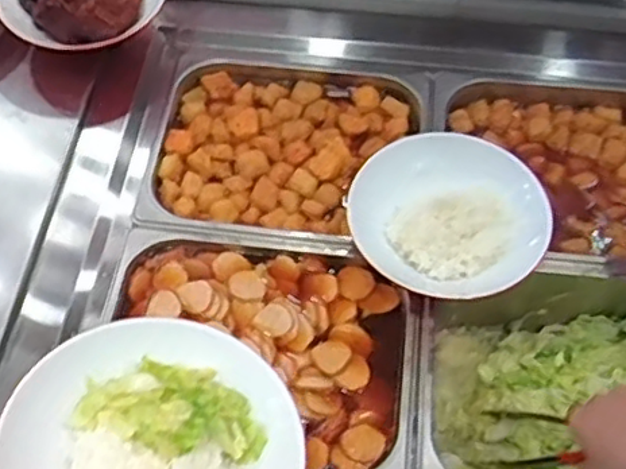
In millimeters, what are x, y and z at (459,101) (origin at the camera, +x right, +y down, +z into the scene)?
(178, -162, 983)

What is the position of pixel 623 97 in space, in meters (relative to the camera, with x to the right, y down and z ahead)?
(0.380, -0.167, 0.994)

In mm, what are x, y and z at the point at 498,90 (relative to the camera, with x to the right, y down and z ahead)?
(227, -175, 989)

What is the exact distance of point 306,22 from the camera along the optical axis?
1.027 meters

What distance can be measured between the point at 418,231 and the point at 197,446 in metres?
0.377

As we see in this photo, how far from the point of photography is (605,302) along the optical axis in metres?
0.872

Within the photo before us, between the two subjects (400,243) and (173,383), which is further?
(400,243)

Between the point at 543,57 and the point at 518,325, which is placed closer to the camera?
the point at 518,325

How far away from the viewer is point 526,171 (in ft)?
2.723

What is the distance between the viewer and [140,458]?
1.625 feet

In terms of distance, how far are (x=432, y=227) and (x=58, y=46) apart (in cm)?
47.8

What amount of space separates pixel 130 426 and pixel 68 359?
2.79 inches

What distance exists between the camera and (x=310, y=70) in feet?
3.299

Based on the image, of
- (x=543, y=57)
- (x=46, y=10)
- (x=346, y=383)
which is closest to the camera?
(x=346, y=383)

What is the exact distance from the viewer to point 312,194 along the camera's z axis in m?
0.905

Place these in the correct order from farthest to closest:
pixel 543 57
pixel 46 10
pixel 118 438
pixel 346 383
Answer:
pixel 543 57 → pixel 46 10 → pixel 346 383 → pixel 118 438

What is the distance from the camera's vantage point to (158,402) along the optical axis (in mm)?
521

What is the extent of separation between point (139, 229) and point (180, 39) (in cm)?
29.6

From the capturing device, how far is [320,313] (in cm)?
80.5

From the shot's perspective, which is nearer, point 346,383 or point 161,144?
point 346,383

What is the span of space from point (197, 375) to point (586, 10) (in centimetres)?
74.0

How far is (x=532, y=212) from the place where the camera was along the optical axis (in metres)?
0.790

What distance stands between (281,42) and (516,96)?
0.988ft
